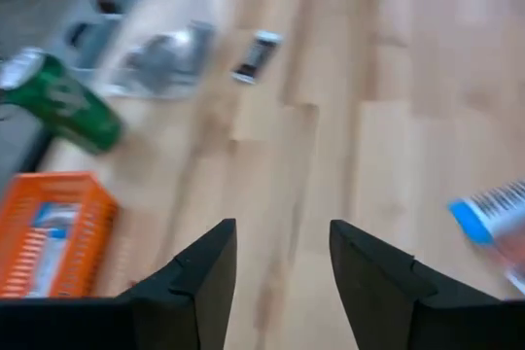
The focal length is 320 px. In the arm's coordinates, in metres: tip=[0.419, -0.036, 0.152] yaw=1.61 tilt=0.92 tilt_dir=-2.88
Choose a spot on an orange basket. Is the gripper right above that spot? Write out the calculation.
Orange basket: at (3, 271)
Spot straight below the gripper: (327, 304)
Error right in the image ≈ -0.315 m
Error up in the image ≈ 0.040 m
Image right, in the arm's axes = (cos(yaw), sin(yaw)) = (cos(1.61), sin(1.61)) = (-0.039, 0.999)
Image up, in the arm's axes = (-sin(yaw), cos(yaw)) = (-0.999, -0.039)
Move = error right · image right + error up · image up = -0.315 · (-0.039, 0.999) + 0.040 · (-0.999, -0.039) = (-0.028, -0.316) m
Goal = tip + move = (0.419, -0.036) + (-0.028, -0.316) = (0.391, -0.352) m
Distance to move = √((-0.028)² + (-0.316)²) = 0.317 m
Lined up (within 0.02 m)? 0.317 ≥ 0.02, so no
